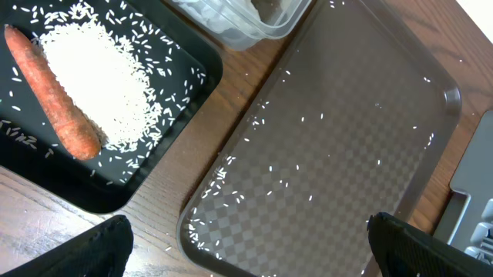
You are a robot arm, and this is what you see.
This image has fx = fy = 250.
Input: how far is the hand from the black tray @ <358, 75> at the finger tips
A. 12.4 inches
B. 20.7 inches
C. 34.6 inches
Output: A
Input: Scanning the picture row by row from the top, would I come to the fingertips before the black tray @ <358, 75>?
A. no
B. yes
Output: A
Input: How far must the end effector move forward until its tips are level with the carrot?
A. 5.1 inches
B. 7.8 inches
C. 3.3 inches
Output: A
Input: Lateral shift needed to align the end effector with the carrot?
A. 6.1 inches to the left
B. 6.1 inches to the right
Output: A
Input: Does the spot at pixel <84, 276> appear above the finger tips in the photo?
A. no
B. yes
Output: A
